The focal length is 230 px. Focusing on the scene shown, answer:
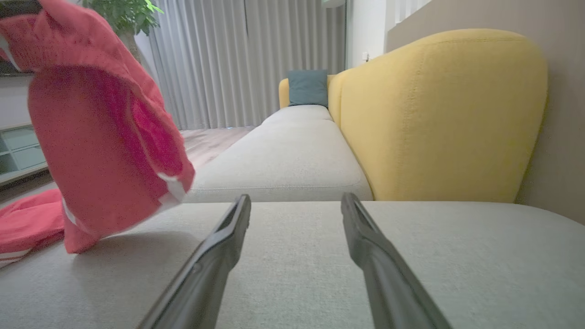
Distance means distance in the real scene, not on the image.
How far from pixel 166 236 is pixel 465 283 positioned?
1.282ft

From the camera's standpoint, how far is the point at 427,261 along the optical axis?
0.853ft

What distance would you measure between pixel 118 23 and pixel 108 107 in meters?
3.642

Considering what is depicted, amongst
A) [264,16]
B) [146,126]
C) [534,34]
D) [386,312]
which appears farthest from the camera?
[264,16]

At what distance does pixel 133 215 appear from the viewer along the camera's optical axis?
27.2 centimetres

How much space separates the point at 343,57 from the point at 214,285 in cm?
386.1

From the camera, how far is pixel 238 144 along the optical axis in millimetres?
1014

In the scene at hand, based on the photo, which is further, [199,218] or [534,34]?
[534,34]

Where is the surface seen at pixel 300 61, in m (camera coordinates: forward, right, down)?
(3.406, 0.109, -1.849)

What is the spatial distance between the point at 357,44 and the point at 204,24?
2341 mm

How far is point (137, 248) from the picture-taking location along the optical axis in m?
0.319

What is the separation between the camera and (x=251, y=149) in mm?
861

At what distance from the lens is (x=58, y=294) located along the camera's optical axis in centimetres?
24.7

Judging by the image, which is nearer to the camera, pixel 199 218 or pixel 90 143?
pixel 90 143

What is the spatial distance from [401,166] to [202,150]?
7.586ft

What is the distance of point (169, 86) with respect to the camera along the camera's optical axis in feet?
12.086

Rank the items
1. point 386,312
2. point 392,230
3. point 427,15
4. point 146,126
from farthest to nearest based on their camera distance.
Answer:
1. point 427,15
2. point 392,230
3. point 146,126
4. point 386,312

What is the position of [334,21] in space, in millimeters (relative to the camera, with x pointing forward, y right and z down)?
(3172, 592, -2315)

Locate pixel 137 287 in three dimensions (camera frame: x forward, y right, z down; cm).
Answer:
(25.1, -17.6, 11.9)

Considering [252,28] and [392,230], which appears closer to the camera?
[392,230]

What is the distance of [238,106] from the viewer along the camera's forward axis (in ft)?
12.198

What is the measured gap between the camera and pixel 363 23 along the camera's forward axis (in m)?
2.163

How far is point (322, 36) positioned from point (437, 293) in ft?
12.433
